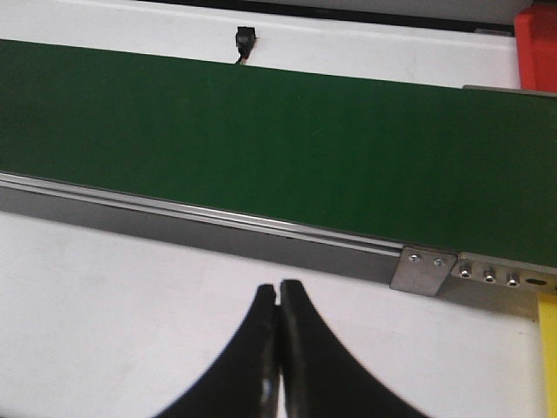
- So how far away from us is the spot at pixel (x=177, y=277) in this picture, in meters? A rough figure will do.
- It's about 0.35 m away.
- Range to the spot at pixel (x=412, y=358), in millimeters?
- Estimated at 303 mm.
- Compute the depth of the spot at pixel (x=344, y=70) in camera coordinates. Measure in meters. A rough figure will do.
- I'd say 0.47 m.
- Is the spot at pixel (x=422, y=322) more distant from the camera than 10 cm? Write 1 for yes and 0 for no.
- 1
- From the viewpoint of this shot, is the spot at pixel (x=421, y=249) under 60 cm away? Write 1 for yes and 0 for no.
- 1
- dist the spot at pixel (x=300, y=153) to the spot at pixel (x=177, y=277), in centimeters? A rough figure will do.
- Looks like 14 cm.
